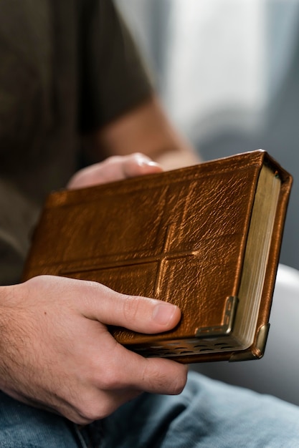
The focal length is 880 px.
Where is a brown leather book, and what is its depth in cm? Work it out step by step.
Pixel: (178, 251)
Edge pixels: (34, 232), (277, 262)
Apparent size = sqrt((277 - 34)**2 + (262 - 232)**2) = 245 px
Actual size ~ 18.5 cm
Distance = focal length * actual size / apparent size = 880 * 18.5 / 245 = 66.4 cm
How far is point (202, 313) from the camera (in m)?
0.61
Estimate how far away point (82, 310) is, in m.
0.64
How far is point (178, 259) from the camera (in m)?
0.65
